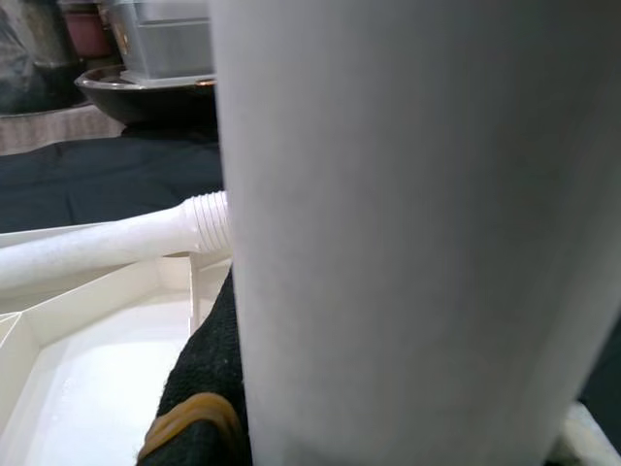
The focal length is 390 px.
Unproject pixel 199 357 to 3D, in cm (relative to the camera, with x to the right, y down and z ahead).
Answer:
(-1.9, 2.3, 6.8)

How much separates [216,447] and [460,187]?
5.3 cm

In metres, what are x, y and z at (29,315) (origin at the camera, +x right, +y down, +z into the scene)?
(-0.143, 0.046, 0.199)

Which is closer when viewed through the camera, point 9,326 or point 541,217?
point 541,217

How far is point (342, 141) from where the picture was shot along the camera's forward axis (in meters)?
0.046

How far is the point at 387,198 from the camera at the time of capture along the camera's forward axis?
1.84 inches

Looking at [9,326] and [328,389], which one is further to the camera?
[9,326]

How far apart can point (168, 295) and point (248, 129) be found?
19.1cm

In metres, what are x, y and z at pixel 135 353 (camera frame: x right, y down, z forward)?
(-0.087, 0.064, 0.195)

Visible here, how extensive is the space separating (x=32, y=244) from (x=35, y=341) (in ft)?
0.193

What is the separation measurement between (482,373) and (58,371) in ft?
0.675

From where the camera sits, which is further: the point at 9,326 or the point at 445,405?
the point at 9,326

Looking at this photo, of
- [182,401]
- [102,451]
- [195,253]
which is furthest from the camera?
[195,253]

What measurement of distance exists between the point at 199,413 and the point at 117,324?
17.1 centimetres

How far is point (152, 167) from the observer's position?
13.97 inches

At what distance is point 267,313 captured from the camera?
0.198 feet

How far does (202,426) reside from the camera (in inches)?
2.39

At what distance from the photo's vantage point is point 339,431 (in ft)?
0.201

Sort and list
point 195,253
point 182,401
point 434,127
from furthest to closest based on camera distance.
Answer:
point 195,253 > point 182,401 > point 434,127

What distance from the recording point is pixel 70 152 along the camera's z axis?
15.42 inches

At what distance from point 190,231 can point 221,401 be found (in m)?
0.162

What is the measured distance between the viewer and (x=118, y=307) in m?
0.217

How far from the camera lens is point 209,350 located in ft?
0.224
